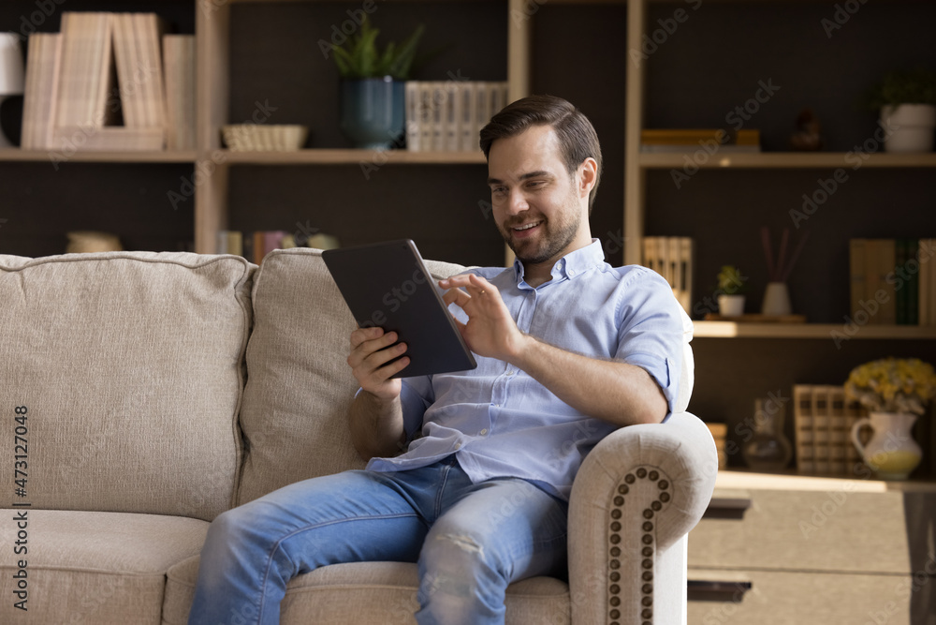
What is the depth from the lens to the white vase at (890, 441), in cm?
262.9
